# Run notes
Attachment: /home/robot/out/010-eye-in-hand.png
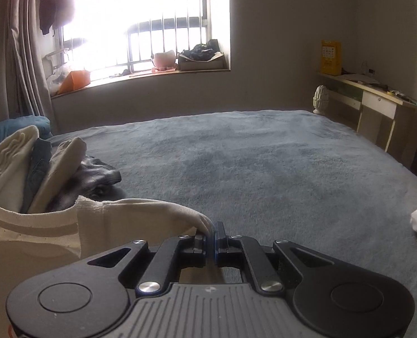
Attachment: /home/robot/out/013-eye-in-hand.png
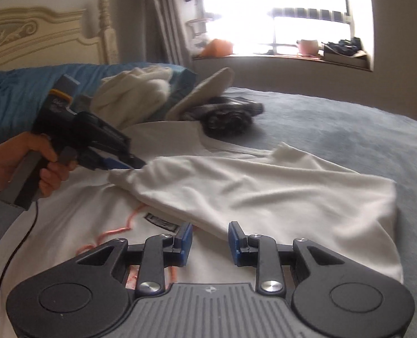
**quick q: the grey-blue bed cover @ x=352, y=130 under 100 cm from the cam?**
yes

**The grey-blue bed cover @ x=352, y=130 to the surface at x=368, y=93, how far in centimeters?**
102.8

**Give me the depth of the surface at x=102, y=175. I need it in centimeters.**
34.2

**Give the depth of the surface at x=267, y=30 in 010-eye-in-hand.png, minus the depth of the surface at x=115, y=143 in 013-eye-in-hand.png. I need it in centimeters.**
92.4

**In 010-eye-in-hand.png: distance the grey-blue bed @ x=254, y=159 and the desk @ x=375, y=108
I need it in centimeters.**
95.7

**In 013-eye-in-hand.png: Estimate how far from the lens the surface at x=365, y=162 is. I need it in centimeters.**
30.8

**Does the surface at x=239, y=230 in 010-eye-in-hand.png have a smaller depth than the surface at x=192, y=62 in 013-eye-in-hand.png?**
yes

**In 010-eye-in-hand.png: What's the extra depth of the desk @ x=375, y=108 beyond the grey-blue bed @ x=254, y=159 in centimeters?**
36.9

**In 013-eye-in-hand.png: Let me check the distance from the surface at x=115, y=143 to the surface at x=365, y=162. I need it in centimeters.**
41.7

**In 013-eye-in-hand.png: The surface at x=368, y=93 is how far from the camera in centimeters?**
103.8

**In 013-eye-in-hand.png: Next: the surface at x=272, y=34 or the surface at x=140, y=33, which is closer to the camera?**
surface at x=140, y=33

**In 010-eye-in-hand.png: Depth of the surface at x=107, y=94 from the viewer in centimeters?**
132.6

